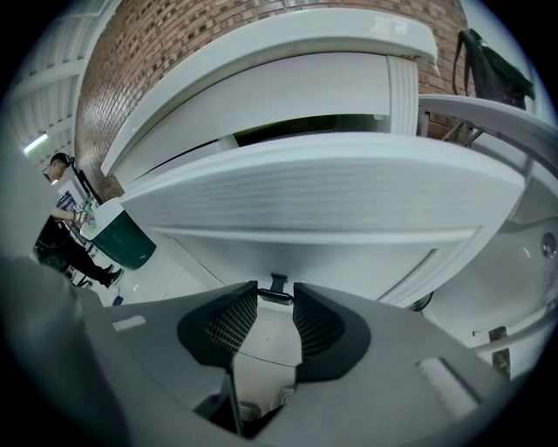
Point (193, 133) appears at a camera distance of 22.0 cm.
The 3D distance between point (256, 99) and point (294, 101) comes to 6.2 cm.
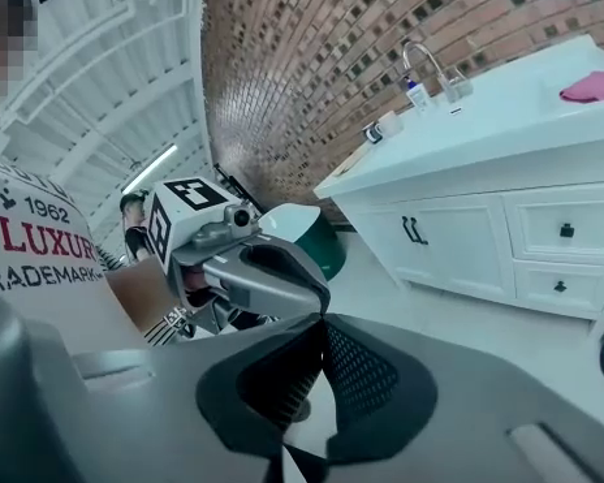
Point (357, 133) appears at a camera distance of 107.5 cm.
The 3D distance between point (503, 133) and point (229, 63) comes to 204.1 cm.
